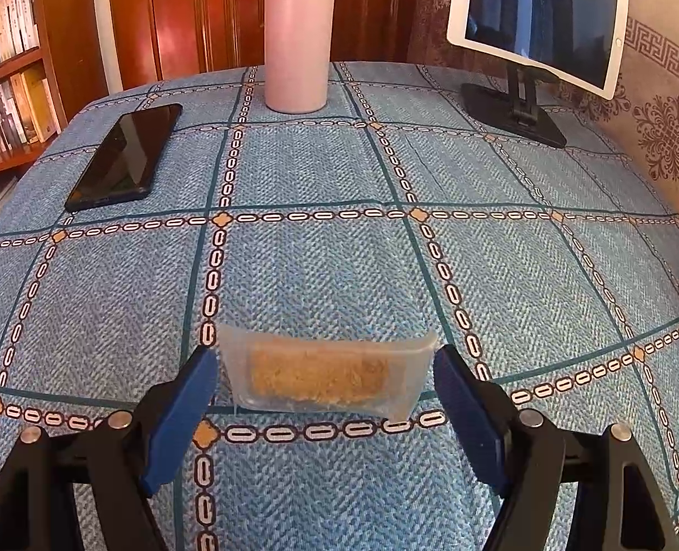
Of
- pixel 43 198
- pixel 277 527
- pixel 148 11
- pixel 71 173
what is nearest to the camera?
pixel 277 527

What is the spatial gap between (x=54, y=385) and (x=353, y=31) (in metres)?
0.937

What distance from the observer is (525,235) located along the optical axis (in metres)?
0.213

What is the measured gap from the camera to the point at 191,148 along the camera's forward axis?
9.89 inches

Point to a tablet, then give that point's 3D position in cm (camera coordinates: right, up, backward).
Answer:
(538, 6), at (22.3, 28.7, -23.6)

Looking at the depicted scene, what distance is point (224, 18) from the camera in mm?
651

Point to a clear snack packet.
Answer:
[326,374]

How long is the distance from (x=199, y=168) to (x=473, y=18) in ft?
1.028

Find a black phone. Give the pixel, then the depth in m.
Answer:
[125,155], 0.231 m

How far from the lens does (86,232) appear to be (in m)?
0.183

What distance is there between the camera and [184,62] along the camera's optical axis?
0.720m

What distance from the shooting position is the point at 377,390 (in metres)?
0.116

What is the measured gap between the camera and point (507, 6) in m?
0.245

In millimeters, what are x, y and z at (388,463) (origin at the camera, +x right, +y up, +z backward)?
(20, -74, -118)

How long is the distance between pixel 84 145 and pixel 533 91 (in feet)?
1.697

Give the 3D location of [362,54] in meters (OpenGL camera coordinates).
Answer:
(0.069, 0.591, -0.776)

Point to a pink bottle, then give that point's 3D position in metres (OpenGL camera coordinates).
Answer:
(299, 34), at (-0.033, 0.212, -0.245)

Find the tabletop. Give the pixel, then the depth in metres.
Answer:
(326, 276), 0.177 metres

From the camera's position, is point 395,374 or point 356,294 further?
point 356,294

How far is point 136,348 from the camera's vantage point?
0.138 metres

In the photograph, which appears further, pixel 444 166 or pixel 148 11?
pixel 148 11

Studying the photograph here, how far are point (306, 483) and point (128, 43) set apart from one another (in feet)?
3.396
